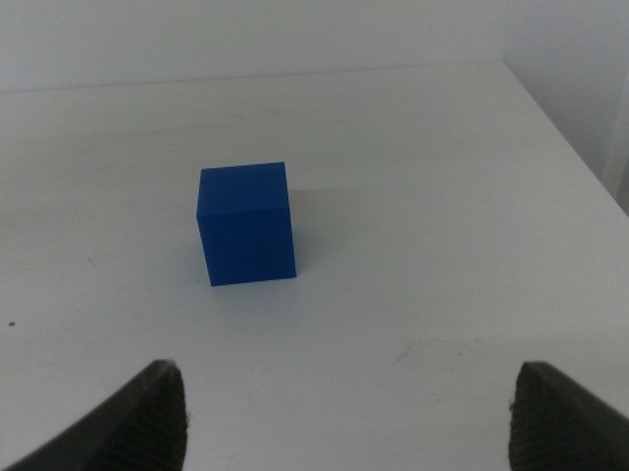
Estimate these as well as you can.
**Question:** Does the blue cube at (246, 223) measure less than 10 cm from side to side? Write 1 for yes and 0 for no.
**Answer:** 1

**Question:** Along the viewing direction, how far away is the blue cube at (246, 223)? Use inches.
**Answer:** It's about 13 in away.

